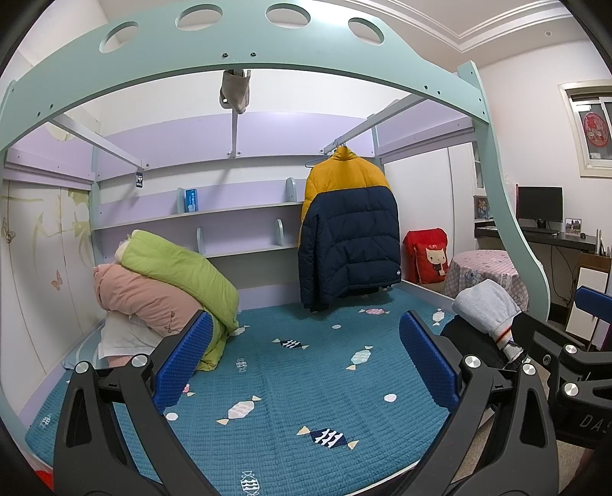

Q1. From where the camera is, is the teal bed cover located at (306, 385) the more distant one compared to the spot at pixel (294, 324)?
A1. No.

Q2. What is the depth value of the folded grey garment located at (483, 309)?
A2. 56.1 cm.

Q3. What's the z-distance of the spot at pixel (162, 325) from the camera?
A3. 69.3 cm.

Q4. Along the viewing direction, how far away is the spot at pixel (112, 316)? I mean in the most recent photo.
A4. 67.3 cm.

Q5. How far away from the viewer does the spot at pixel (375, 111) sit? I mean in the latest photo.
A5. 136.7 cm.

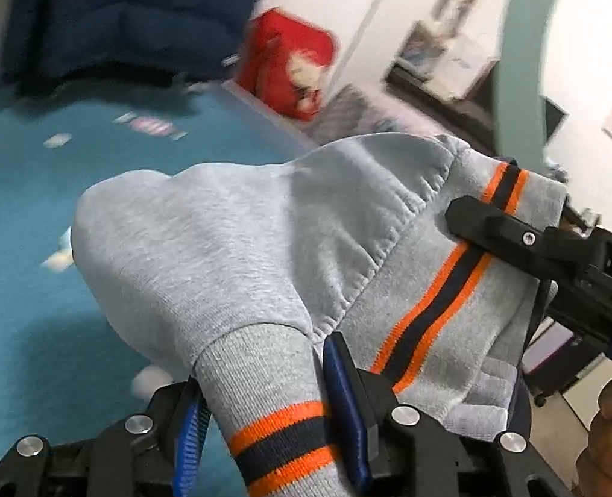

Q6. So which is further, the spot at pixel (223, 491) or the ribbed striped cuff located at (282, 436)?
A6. The spot at pixel (223, 491).

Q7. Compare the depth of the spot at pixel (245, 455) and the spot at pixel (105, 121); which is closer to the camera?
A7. The spot at pixel (245, 455).

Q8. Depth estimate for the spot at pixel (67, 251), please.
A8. 44.3 cm.

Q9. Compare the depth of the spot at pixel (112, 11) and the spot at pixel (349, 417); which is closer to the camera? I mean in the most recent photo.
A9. The spot at pixel (349, 417).

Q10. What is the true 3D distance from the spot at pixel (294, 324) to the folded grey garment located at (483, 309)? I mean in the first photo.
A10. 86.4 cm.

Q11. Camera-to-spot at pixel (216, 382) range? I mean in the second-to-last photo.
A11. 69.5 cm.

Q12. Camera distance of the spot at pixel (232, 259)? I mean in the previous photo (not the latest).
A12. 128.7 cm.

